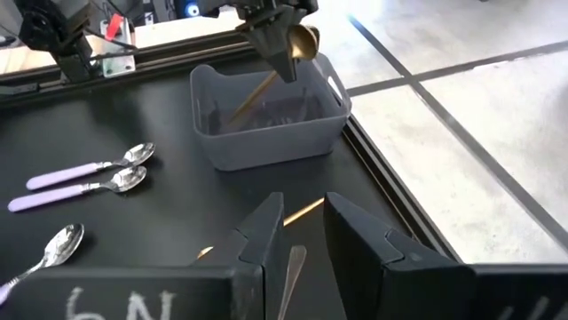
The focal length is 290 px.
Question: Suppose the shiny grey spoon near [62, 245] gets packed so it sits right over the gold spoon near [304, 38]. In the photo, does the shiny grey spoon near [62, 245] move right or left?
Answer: right

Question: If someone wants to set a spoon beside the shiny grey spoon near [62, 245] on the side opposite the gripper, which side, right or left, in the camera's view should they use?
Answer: left

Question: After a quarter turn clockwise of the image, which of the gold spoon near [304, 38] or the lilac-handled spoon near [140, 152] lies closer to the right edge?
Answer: the gold spoon

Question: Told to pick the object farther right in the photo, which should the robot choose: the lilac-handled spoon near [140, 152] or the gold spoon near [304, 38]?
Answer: the gold spoon

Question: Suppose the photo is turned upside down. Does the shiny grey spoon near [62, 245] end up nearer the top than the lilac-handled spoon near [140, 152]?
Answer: yes

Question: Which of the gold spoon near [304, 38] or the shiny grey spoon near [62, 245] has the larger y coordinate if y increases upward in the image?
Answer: the gold spoon

